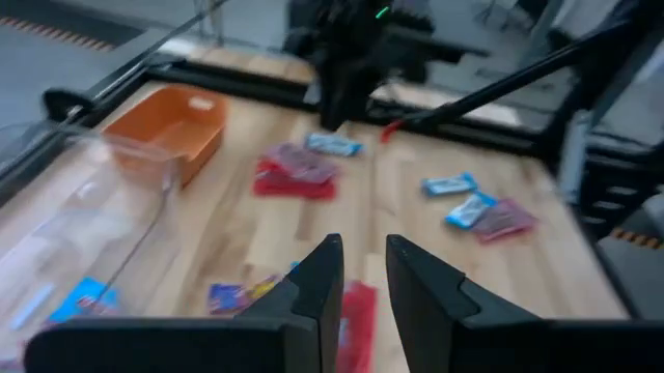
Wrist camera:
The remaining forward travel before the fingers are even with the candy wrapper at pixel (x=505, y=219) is 335 mm.
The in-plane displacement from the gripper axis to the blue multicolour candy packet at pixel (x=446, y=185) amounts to 155 mm to the right and 111 mm down.
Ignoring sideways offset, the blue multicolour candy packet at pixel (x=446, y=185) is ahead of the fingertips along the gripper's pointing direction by 378 mm.
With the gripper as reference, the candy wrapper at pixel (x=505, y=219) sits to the right.
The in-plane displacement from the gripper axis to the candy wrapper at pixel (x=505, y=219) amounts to 230 mm to the right and 145 mm down.
